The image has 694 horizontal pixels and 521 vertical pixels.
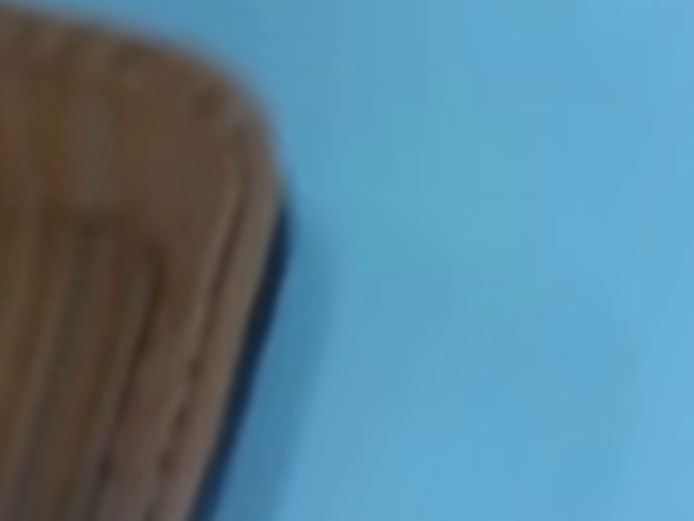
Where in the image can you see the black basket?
(247, 367)

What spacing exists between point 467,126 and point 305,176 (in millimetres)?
47

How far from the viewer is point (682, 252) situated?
1.424ft

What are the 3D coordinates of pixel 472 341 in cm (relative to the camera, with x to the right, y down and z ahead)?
(3.4, 2.2, 43.2)

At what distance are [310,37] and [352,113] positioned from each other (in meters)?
0.02

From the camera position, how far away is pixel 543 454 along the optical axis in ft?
1.40

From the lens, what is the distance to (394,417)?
42.9 cm

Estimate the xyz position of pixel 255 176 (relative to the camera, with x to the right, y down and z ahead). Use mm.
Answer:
(-22, -21, 388)

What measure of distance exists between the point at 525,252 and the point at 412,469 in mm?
66

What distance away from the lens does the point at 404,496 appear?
0.43 m

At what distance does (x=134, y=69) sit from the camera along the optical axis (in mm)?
397

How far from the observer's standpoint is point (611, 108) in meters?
0.44

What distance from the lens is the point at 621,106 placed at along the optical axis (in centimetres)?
43.9

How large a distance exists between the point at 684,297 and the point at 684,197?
1.07 inches

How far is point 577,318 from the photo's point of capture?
0.43 metres
